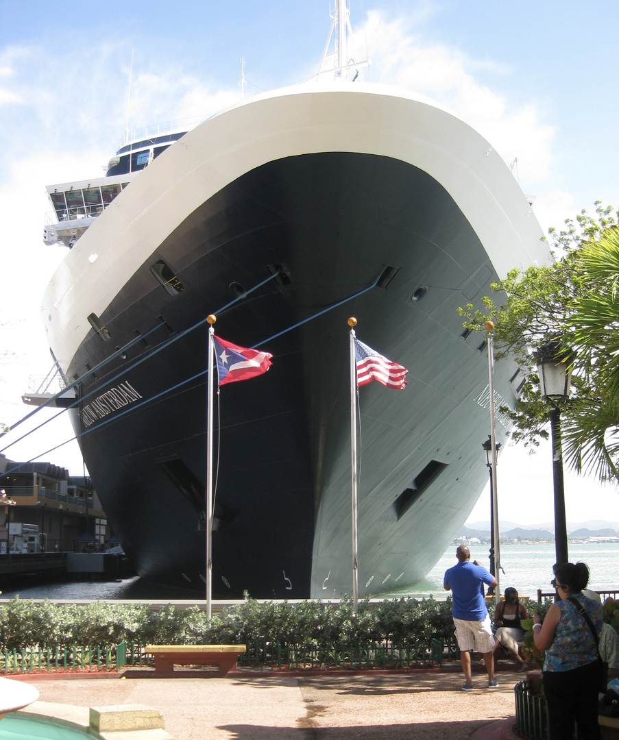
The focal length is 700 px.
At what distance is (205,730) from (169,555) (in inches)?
430

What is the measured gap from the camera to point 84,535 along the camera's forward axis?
51281mm

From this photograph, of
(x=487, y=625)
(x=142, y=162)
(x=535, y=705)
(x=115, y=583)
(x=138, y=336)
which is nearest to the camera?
(x=535, y=705)

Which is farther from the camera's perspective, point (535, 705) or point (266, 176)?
point (266, 176)

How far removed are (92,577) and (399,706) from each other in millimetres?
34224

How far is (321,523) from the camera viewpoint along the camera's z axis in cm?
1245

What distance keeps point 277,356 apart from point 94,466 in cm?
768

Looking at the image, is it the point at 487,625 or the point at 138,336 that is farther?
the point at 138,336

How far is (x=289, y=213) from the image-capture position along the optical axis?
11.3 metres

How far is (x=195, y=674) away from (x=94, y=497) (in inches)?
2261

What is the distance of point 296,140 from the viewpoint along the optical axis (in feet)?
36.1

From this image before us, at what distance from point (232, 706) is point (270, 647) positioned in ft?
7.33

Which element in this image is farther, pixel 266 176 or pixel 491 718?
pixel 266 176

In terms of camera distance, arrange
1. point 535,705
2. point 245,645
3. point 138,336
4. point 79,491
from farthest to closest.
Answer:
point 79,491, point 138,336, point 245,645, point 535,705

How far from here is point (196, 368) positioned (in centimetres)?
1319

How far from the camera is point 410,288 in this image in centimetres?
1229

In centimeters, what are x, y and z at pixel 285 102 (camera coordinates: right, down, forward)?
(-38, -419, 1099)

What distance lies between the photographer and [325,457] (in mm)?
12250

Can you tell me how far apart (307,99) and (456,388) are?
6.65m

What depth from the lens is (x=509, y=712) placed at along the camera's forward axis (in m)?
5.49

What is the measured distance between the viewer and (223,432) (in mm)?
13039

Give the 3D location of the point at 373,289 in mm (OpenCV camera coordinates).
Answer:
(1097, -1372, 11953)

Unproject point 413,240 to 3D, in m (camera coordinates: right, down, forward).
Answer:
(1.76, -2.19, 11.85)
